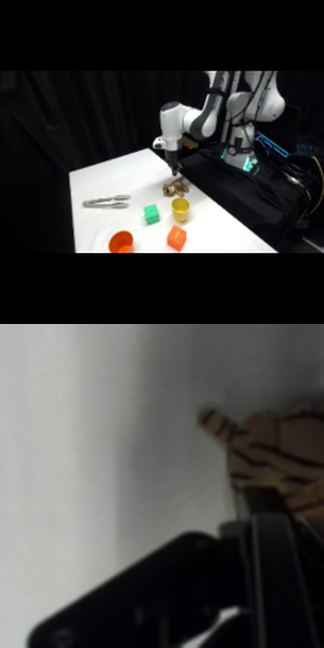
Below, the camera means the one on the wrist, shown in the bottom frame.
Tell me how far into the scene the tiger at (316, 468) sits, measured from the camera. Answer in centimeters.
approx. 19.3 cm
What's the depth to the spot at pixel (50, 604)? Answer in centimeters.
approx. 26.5 cm
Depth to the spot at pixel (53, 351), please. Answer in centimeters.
approx. 21.9 cm
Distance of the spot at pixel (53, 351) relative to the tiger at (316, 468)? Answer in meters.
approx. 0.156 m
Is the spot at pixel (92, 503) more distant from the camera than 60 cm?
no
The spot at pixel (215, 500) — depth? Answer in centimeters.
approx. 23.8 cm
